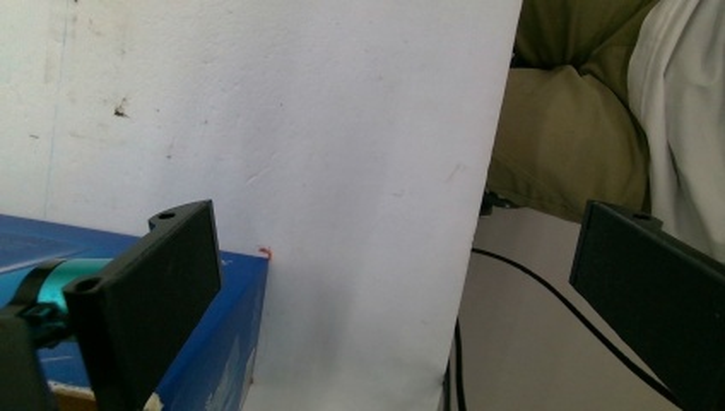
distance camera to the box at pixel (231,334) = 0.174 m
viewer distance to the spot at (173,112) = 0.245 m
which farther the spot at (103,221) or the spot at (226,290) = the spot at (103,221)
